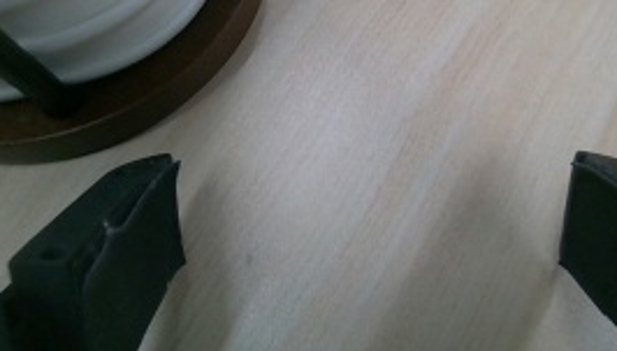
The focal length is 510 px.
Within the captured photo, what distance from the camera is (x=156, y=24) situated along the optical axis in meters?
0.106

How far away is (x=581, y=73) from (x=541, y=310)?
0.208ft

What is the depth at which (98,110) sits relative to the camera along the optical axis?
0.353 feet

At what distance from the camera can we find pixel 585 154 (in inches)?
3.41

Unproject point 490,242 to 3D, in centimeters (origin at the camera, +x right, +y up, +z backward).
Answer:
(4.1, -1.5, -11.3)

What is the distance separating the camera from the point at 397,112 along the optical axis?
12.4cm

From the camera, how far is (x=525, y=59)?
13.0 cm

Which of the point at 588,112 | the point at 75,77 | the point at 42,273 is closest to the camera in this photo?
the point at 42,273

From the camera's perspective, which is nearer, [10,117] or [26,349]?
[26,349]

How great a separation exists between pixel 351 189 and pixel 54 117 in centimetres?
6.6

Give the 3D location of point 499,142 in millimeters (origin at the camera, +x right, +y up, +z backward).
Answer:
(47, 8, -122)

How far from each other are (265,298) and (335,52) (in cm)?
6.4

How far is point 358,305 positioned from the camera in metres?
0.109

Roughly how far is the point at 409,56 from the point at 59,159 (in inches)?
3.49

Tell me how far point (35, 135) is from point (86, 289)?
0.180 ft

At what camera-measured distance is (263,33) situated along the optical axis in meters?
0.132

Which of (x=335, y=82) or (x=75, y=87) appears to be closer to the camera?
(x=75, y=87)

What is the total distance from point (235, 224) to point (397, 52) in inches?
2.40

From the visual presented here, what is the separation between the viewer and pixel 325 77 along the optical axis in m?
0.128

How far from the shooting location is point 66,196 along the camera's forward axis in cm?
11.0

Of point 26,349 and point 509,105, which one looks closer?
point 26,349

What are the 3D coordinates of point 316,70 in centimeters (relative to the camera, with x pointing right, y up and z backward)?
(0.2, 2.7, -12.8)

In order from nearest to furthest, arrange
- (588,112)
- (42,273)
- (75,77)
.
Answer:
(42,273) → (75,77) → (588,112)
